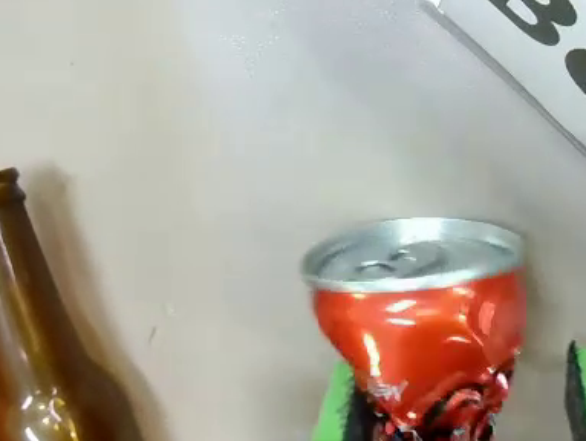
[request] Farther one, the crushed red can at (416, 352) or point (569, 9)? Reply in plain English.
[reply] My answer is the crushed red can at (416, 352).
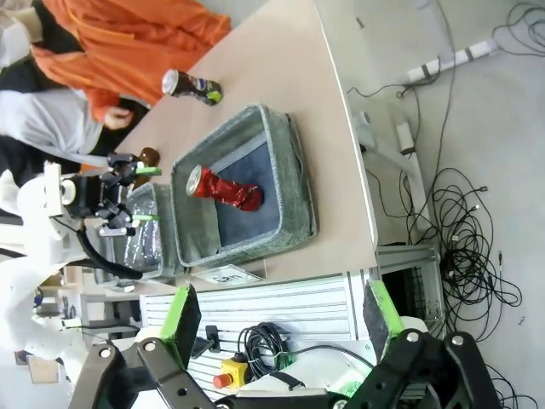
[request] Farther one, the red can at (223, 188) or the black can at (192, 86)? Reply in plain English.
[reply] My answer is the black can.
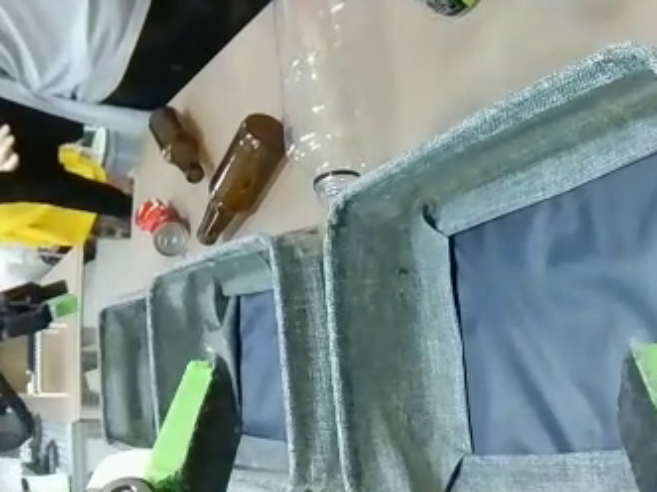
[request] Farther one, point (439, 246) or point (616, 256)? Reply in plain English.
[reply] My answer is point (439, 246).
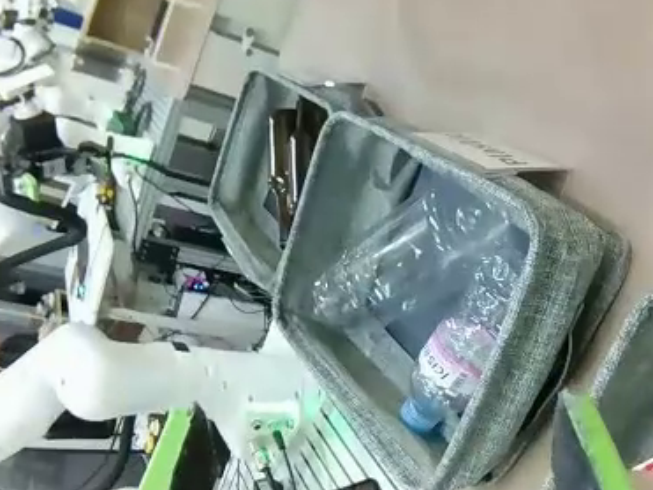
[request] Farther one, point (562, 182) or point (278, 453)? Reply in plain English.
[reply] My answer is point (278, 453).
